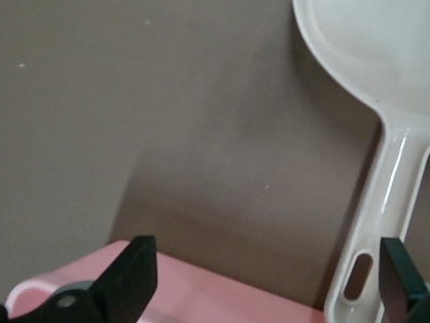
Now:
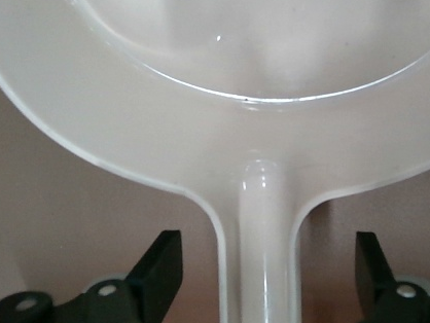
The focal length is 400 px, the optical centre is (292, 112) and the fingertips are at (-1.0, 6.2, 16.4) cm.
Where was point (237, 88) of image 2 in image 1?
[375, 91]
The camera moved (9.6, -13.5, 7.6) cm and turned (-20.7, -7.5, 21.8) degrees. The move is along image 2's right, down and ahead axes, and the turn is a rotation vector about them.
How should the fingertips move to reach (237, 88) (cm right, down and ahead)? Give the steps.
Same point in image 1: (375, 91)
Lens distortion: small
With the camera's turn undone = (375, 91) rotated by (20.7, 7.5, -21.8) degrees = (397, -110)
Parallax in y = -110 − 88 = -198 px
Pixels from centre = -110 − 112 = -222 px
Depth = (focal length × move down − pixels from centre × move ahead) ÷ parallax = (400 × (-13.5) − (-222) × 7.6) ÷ (-198) = (-5400 − (-1687.2)) ÷ (-198) = -3712.8 ÷ (-198) = 18.8 cm
Right of the camera = (x − centre x) × depth ÷ focal length = (237 − 292) × 18.8 ÷ 400 = -2.6 cm
Down from the camera = (y − centre y) × depth ÷ focal length = (88 − 112) × 18.8 ÷ 400 = -1.1 cm
From the fingertips = (right, down, depth) − fingertips = (-2.6, -1.1, 18.8) − (-1.0, 6.2, 16.4) = (-1.6, -7.3, 2.4) cm
Would closing now pinch that exact spot? no
